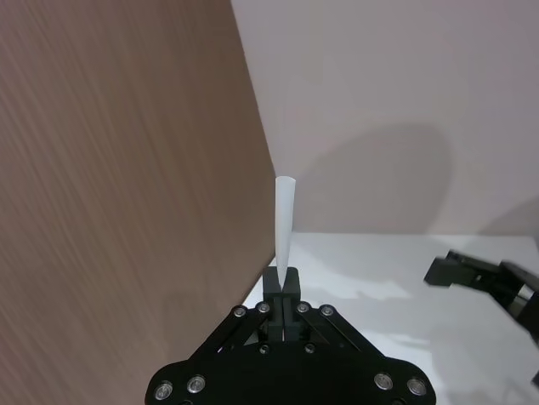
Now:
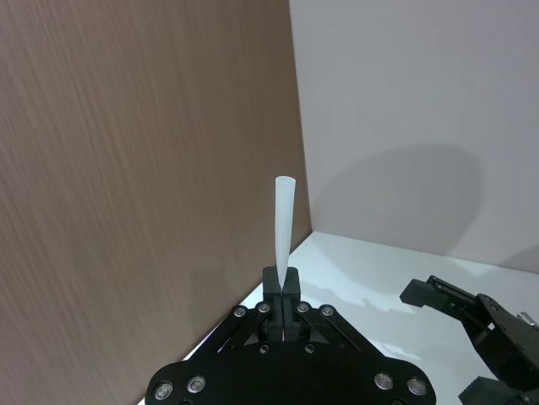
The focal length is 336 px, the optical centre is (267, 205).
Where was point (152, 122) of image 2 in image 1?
[105, 136]
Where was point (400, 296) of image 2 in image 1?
[425, 278]
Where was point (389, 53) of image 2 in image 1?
[343, 38]
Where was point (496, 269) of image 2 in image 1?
[476, 238]
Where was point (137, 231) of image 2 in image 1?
[105, 260]
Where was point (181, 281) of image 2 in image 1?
[163, 307]
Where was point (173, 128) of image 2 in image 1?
[130, 139]
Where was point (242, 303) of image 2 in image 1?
hidden
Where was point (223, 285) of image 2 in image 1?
[208, 304]
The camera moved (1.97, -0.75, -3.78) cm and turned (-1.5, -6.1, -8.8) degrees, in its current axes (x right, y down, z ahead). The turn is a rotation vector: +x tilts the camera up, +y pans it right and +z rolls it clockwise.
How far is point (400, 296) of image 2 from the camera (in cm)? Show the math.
Same point in image 1: (425, 278)
Lens distortion: small
Without the rotation = (425, 278) rotated by (1.5, 6.1, 8.8) degrees = (456, 300)
Shift in x = 456 - 400 = 56 px
Pixels from centre = 456 - 267 = 189 px
Depth = (focal length × move right - pixels from centre × move ahead) / shift = (336 × 1.97 - 189 × (-3.78)) / 56 = (661.92 - (-714.42)) / 56 = 1376.34 / 56 = 24.6 cm
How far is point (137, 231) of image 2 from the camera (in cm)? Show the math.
Same point in image 1: (105, 260)
Lens distortion: small
Without the rotation = (105, 260) rotated by (1.5, 6.1, 8.8) degrees = (142, 227)
Shift in x = 142 - 137 = 5 px, too small to triangulate
Depth ≈ 45.6 cm
